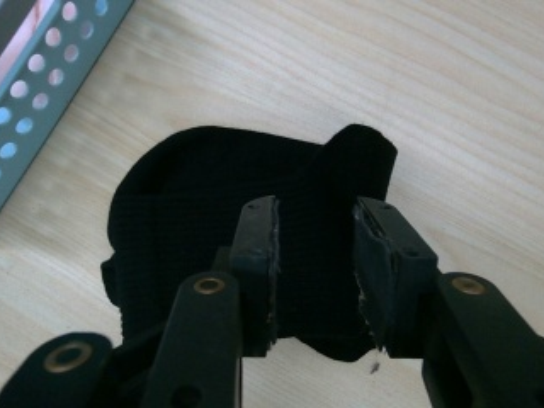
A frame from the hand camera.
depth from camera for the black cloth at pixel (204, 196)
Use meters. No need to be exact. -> Approx. 0.19 meters.
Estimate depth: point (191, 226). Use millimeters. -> Approx. 185 millimeters.
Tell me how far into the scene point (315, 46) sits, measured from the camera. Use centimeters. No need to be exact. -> Approx. 21 centimeters.
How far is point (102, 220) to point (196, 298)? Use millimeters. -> Approx. 163 millimeters.
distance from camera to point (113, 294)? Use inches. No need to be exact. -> Approx. 8 inches.
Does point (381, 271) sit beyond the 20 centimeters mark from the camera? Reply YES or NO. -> NO.
